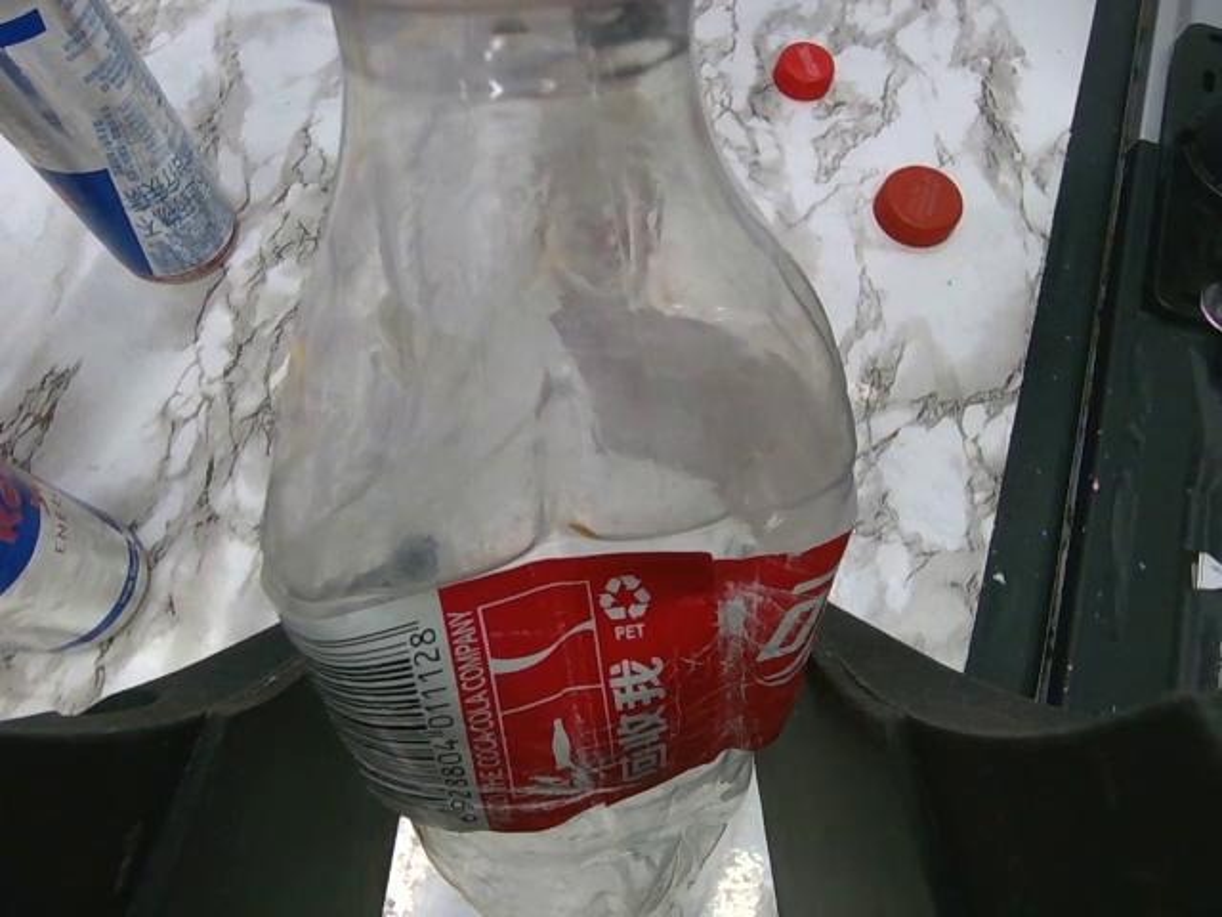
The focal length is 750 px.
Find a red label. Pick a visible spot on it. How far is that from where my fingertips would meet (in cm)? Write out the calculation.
Where the fingertips would meet: at (584, 562), depth: about 14.9 cm
Red label: at (613, 669), depth: about 7.7 cm
Forward = object depth - fingertip depth = 7.7 - 14.9 = -7.2 cm
Right of the fingertips: about 0.6 cm
Down from the fingertips: about 0.2 cm
Total distance = sqrt(forward^2 + right^2 + down^2) = sqrt((-7.2)^2 + 0.6^2 + 0.2^2) = 7.2 cm
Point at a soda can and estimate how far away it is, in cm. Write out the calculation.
Location: (86, 113)
Opposite edges: (43, 175), (164, 98)
Span in pixels = sqrt((164 - 43)^2 + (175 - 98)^2) = 143 px
Actual span: about 4.9 cm
Depth = focal length * actual span / span in pixels = 750 * 4.9 / 143 = 25.7 cm
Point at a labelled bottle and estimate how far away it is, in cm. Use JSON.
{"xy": [562, 497], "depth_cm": 7.5}
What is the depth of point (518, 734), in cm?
7.8
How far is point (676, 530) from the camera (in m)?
0.074
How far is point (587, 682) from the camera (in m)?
0.077
